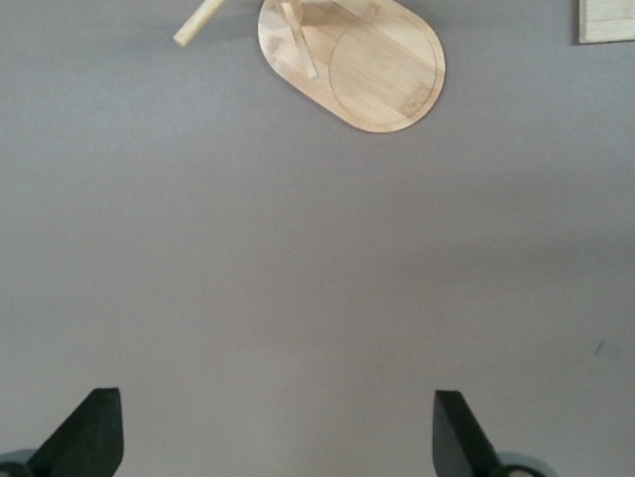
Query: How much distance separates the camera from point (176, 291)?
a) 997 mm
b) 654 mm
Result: b
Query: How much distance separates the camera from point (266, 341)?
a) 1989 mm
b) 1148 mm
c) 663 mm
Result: c
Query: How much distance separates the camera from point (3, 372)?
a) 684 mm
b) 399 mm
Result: a
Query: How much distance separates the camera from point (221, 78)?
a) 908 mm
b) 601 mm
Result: b
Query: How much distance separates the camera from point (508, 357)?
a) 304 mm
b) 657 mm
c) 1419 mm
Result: b
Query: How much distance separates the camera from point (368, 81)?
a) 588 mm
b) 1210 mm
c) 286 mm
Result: a
